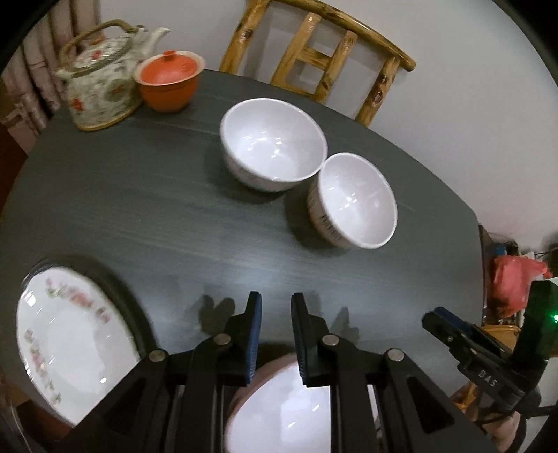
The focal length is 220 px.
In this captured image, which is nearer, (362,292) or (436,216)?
(362,292)

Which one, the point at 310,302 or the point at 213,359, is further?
the point at 310,302

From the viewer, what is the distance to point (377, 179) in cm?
24.5

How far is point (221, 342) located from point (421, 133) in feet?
2.33

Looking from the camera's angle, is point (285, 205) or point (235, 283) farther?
point (285, 205)

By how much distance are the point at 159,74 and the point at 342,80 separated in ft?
1.50

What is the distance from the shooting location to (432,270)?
1.110ft

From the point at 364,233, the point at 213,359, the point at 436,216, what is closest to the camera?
the point at 213,359

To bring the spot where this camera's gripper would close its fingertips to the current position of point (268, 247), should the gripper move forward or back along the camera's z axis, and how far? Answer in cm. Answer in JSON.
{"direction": "forward", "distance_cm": 10.8}

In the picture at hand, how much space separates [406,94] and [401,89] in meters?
0.02

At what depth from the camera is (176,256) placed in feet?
0.67

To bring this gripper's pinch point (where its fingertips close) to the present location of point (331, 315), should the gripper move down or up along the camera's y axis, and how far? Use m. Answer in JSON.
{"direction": "down", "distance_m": 0.058}

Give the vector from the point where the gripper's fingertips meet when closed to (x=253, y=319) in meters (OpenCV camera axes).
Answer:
(-0.010, 0.002, -0.036)

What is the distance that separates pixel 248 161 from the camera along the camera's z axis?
249 millimetres

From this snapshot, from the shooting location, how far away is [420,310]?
0.30 m

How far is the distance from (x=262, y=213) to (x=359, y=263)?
0.15 meters

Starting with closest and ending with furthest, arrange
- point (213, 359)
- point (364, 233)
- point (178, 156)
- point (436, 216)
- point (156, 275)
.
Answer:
point (213, 359) → point (156, 275) → point (178, 156) → point (364, 233) → point (436, 216)

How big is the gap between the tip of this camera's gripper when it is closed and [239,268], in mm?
100

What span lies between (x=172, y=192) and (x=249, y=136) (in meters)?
0.12

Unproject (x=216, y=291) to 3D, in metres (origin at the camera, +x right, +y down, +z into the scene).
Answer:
(-0.060, 0.052, 0.210)

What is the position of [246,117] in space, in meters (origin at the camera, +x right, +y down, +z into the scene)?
(-0.034, -0.142, 0.216)

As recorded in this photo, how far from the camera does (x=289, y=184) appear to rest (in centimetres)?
20.5

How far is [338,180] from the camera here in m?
0.26

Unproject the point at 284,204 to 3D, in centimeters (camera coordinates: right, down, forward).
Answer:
(1.2, -4.3, 25.8)

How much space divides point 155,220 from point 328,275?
0.693ft

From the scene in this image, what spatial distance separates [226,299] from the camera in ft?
0.69

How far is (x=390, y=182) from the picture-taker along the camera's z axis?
1.121 feet
